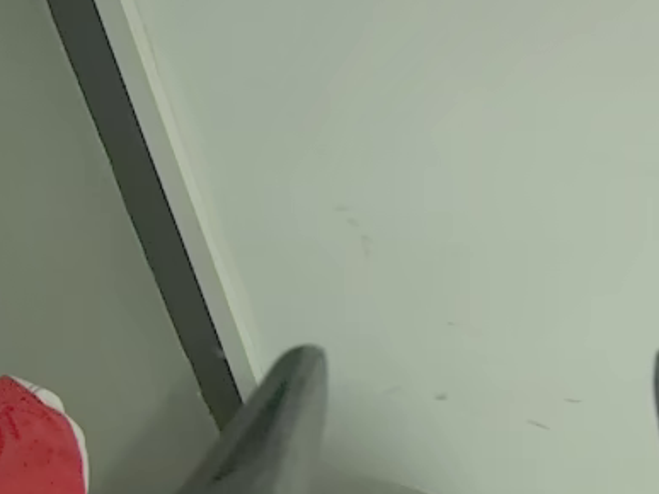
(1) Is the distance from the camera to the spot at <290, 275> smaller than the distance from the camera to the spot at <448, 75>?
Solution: No
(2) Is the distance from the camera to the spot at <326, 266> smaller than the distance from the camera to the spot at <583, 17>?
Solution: No
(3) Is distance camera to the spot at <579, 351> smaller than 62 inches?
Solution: Yes
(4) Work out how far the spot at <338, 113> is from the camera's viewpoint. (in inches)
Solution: 26.7
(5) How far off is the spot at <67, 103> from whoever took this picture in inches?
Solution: 28.6
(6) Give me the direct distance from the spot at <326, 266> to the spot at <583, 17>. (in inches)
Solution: 12.0
